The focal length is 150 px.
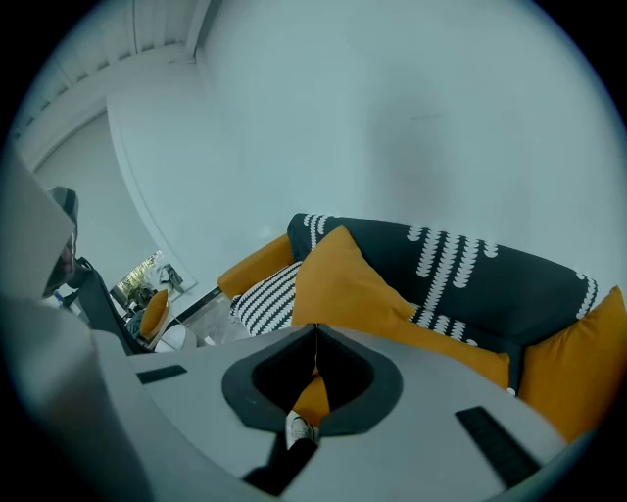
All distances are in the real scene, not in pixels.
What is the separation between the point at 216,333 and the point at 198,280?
630 mm

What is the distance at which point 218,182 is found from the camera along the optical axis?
1.241m

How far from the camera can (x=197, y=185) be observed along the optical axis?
1120 mm

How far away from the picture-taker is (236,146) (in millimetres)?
1119

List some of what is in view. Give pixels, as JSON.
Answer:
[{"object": "shoe", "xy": [297, 427]}]

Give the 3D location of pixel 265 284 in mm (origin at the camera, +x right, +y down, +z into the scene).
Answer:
(-318, 205, 897)

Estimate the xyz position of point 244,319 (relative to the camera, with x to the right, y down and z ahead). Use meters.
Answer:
(-0.391, 0.369, 0.731)

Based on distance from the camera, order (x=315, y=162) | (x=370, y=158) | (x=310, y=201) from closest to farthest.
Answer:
(x=370, y=158)
(x=315, y=162)
(x=310, y=201)

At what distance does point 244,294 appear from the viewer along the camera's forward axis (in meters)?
0.867

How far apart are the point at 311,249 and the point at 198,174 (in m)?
1.312

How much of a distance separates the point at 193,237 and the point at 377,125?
1681 millimetres

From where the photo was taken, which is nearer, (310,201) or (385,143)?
(385,143)

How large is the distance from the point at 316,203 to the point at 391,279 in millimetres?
553

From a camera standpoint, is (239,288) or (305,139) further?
(239,288)

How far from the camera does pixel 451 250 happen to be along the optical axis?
384mm

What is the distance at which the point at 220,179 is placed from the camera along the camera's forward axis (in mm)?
1245

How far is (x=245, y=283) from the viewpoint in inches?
34.60

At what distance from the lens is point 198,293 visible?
1.396m
